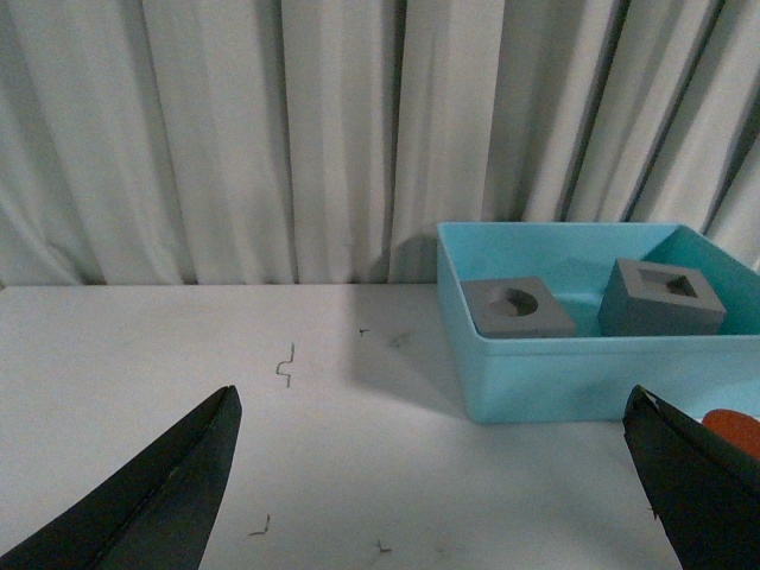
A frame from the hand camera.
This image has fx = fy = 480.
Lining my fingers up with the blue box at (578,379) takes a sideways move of 16.2 cm right.
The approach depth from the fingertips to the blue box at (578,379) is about 23.4 cm.
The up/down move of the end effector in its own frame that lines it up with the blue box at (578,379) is 19.7 cm down.
